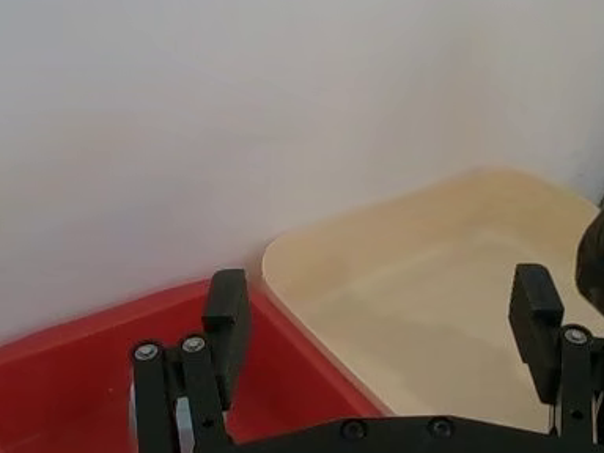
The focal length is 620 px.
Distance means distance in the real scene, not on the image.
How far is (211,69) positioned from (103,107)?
64 millimetres

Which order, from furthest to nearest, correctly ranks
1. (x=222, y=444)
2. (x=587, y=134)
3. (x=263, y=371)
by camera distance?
(x=587, y=134)
(x=263, y=371)
(x=222, y=444)

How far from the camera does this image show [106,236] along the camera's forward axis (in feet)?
1.22

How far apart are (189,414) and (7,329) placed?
26.1 cm

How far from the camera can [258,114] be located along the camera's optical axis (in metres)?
0.39

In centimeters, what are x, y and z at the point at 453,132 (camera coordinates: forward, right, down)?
(54.1, 13.5, -8.3)

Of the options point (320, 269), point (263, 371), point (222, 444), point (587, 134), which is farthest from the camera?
point (587, 134)

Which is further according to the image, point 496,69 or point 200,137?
point 496,69

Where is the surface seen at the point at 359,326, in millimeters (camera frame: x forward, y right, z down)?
(527, 50, 85)

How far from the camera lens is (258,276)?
47.9 centimetres

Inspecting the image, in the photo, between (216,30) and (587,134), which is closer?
(216,30)

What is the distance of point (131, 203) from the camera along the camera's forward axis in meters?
0.37

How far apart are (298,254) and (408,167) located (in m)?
0.13

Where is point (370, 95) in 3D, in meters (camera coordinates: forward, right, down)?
(0.449, 0.050, -0.096)

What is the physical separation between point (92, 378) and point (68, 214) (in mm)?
108

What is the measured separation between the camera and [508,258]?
626mm

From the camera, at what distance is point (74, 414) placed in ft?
1.29

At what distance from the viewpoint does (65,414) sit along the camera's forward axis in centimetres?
38.9

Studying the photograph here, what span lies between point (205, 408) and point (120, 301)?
279 millimetres

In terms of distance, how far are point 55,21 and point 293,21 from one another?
13.7cm

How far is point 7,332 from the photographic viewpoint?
36.1cm

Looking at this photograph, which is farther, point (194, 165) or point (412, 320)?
point (412, 320)

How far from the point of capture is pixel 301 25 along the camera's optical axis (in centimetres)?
37.6
